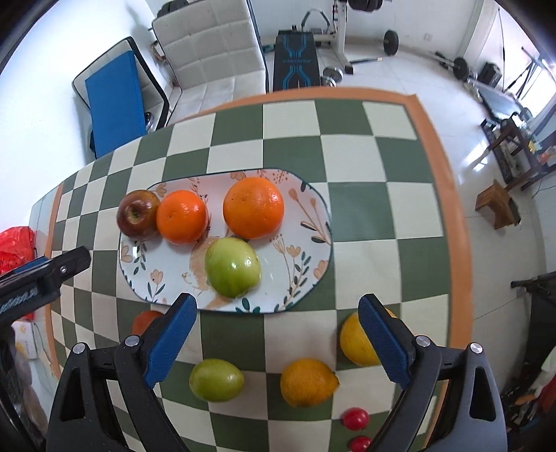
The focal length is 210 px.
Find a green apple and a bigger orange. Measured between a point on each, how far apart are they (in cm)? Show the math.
Green apple: at (232, 267), depth ≈ 19.1 cm
Bigger orange: at (253, 208), depth ≈ 20.1 cm
Gap in the image plane ≈ 5.8 cm
Depth gap = 20.1 - 19.1 = 1.0 cm
Distance = √(gap in the image plane² + depth gap²) = √(5.8² + 1.0²) = 5.9 cm
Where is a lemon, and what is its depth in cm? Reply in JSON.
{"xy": [308, 382], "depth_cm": 16.5}
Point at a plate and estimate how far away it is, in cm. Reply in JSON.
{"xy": [313, 257], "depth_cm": 22.3}
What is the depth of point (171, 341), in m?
0.080
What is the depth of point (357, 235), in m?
0.240
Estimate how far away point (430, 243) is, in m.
0.224
